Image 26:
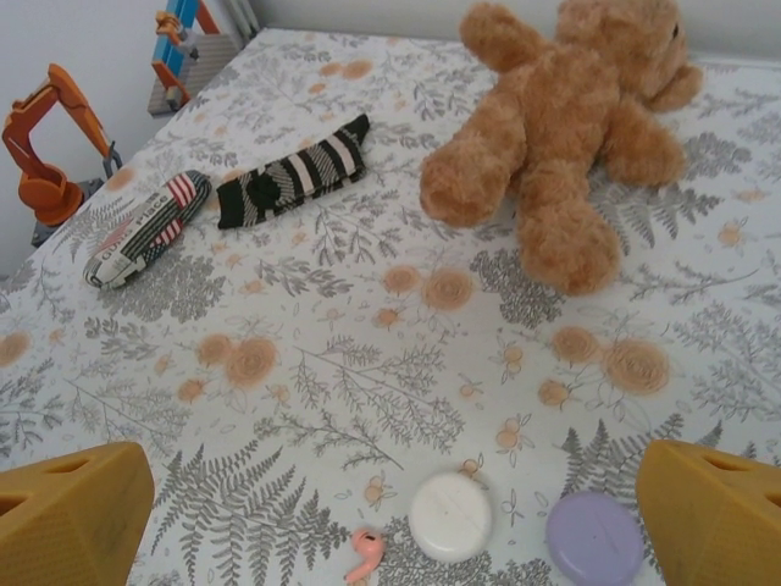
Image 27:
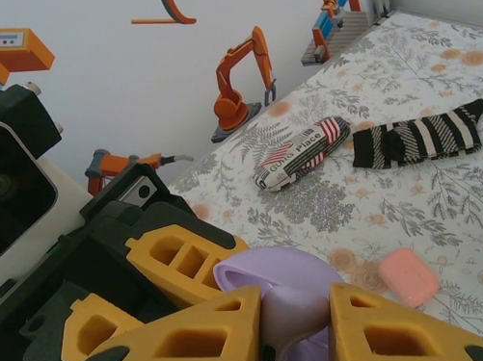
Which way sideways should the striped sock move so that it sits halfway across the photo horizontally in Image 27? Left.
